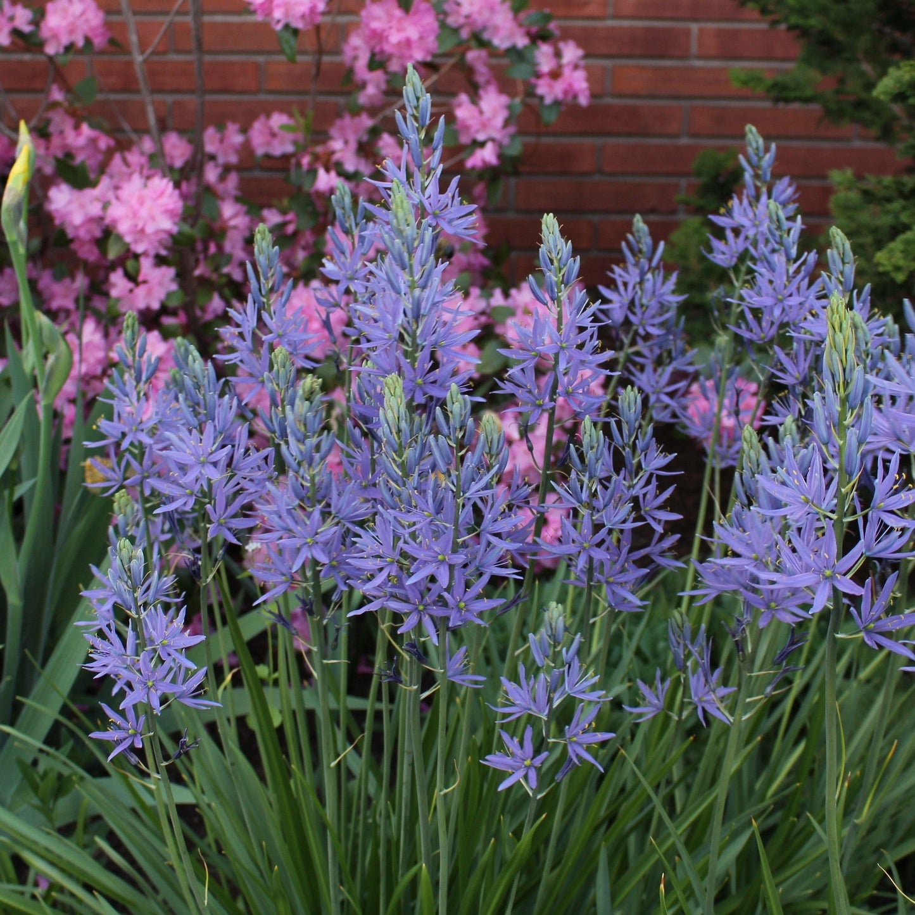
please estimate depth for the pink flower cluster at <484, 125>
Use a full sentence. The pink flower cluster at <484, 125> lies at roughly 1.53m from the camera.
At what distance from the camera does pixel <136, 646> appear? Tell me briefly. The photo places pixel <136, 646> at a depth of 0.90m.
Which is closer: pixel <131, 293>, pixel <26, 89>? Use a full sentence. In this photo, of pixel <131, 293> and pixel <26, 89>, the one closer to the camera is pixel <131, 293>.
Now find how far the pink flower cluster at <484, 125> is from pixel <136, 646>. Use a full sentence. The actual distance between pixel <136, 646> and the pink flower cluster at <484, 125> is close to 0.81m.
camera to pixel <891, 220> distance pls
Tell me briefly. Measured from the camera, pixel <891, 220> is 1.40m away.
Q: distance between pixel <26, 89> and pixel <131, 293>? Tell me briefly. Taking depth into account, pixel <26, 89> and pixel <131, 293> are 0.47m apart.
